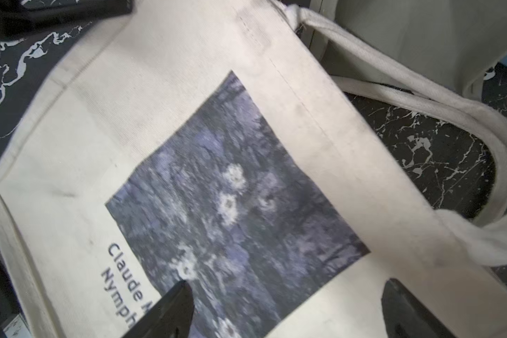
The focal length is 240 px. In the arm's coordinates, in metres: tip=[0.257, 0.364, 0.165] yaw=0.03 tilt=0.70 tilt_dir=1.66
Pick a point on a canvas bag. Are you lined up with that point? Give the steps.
Canvas bag: pixel (194, 162)
Where the gripper would land if it went straight down: (294, 262)
Gap right in the image ≈ -0.074 m
Gap up in the image ≈ 0.063 m
Image right, in the arm's axes = (cos(yaw), sin(yaw)) = (cos(0.03), sin(0.03)) = (1.000, 0.030)
Image up, in the arm's axes = (-sin(yaw), cos(yaw)) = (-0.030, 1.000)
Move = gap right × image right + gap up × image up = -0.074 × (1.000, 0.030) + 0.063 × (-0.030, 1.000) = (-0.076, 0.061) m
Goal = tip + move = (0.257, 0.364) + (-0.076, 0.061) = (0.181, 0.425) m
Distance to move = √((-0.076)² + 0.061²) = 0.097 m
Lined up (within 0.02 m)? 0.097 ≥ 0.02, so no
